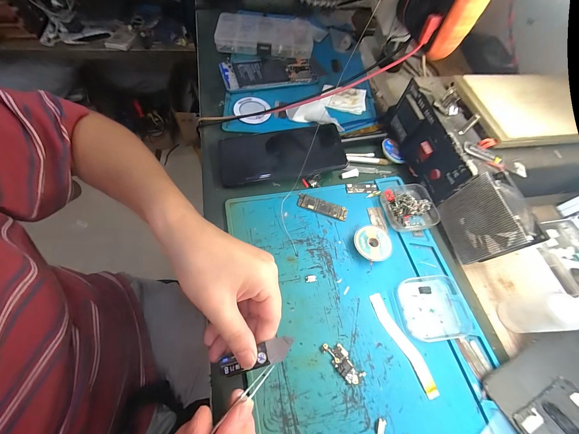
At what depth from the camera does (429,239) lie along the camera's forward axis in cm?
31.0

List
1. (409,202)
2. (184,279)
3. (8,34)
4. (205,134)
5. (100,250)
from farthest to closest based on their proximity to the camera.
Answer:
(100,250)
(8,34)
(205,134)
(409,202)
(184,279)

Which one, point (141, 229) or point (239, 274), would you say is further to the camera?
point (141, 229)

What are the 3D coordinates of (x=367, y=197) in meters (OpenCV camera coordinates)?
(0.106, -0.026, 0.333)

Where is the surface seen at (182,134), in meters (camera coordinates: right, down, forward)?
(-0.536, -0.411, 1.222)

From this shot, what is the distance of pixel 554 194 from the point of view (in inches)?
14.19

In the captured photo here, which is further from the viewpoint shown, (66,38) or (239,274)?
(66,38)

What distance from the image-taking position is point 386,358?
24.4 centimetres

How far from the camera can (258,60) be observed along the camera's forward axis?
17.04 inches

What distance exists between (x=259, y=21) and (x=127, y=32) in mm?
631

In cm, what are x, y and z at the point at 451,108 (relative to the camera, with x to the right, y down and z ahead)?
(19.3, -12.9, 29.1)

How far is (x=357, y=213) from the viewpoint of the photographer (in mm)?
322

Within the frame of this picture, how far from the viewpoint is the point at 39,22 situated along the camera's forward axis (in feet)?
2.589

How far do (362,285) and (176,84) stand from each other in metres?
1.478

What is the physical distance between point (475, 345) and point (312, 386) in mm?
178

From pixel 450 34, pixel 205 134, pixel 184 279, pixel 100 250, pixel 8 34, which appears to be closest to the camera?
pixel 184 279

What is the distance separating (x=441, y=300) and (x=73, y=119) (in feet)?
1.457

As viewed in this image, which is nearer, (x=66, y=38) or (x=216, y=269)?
(x=216, y=269)

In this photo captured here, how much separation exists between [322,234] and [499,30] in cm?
53.9

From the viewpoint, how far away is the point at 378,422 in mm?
216

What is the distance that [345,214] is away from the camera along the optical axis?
12.40 inches

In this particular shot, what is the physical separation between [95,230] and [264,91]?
1.023 meters

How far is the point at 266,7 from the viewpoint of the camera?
0.508 m
